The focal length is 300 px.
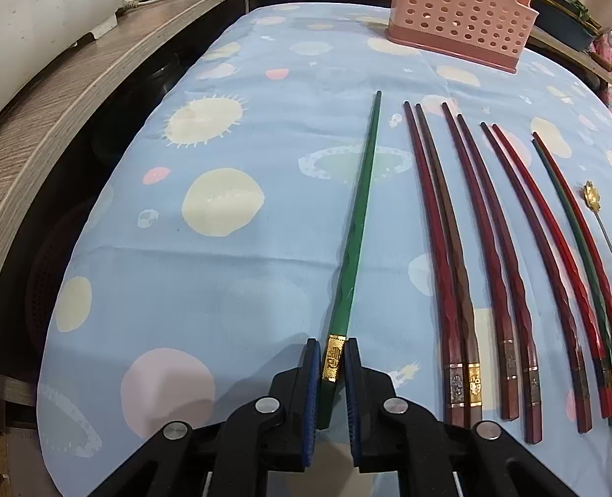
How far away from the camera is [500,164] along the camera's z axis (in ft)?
0.605

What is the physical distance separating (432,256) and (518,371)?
0.076m

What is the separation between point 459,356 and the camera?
11.7 centimetres

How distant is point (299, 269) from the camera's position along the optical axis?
0.144m

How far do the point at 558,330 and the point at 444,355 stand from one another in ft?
0.258

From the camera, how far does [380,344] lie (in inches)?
4.91

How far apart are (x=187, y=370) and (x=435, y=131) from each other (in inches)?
8.67

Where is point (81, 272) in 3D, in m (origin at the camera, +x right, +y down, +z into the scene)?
(-0.136, 0.012, 0.145)

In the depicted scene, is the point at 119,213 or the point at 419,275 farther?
the point at 119,213

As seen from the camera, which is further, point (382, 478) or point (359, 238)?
point (359, 238)

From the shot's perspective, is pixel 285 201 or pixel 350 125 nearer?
pixel 285 201

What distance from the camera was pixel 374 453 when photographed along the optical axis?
5.9 centimetres

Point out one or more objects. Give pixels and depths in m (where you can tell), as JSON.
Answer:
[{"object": "spotted blue tablecloth", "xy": [242, 284], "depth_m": 0.141}, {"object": "basket", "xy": [458, 14]}, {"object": "wooden counter", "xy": [35, 112]}, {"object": "green chopstick", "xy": [360, 205], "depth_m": 0.162}]

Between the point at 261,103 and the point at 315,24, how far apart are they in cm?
22.1

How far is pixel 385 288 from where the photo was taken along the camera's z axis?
13.8 cm

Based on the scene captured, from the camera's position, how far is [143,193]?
17.2 cm

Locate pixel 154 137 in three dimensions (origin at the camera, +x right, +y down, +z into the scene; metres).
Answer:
(-0.118, -0.086, 0.202)

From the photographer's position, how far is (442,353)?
0.121 m
